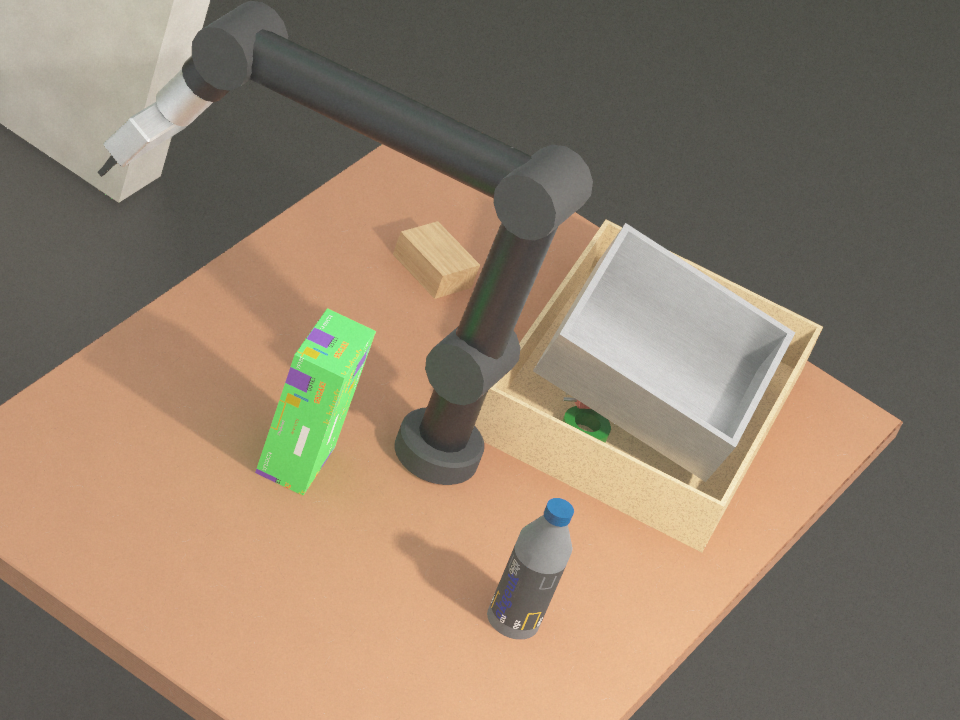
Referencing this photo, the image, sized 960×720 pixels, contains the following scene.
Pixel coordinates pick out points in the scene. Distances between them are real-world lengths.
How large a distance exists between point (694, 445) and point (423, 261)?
1.419ft

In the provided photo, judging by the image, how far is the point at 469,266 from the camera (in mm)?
3675

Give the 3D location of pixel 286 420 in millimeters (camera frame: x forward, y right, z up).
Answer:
(3290, -210, -66)

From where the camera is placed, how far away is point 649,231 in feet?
16.859

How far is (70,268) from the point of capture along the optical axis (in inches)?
182.36

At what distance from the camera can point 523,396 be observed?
357.5 cm

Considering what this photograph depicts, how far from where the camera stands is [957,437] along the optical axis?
4957 millimetres

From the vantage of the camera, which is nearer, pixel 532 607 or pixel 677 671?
pixel 532 607

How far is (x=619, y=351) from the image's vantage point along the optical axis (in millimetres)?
3552

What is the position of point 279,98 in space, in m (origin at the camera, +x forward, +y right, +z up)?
(5.118, -0.339, 0.442)

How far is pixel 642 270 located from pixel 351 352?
0.470 metres

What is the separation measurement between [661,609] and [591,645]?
0.115 m

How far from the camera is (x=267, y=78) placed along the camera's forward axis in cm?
332.7

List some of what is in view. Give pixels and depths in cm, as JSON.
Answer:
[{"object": "bin", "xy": [665, 353], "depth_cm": 357.5}, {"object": "box", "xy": [315, 401], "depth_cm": 326.1}]

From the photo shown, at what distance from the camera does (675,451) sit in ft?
11.440

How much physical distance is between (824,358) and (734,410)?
4.828ft

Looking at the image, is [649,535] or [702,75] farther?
[702,75]

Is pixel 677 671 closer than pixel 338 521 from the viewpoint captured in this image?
No
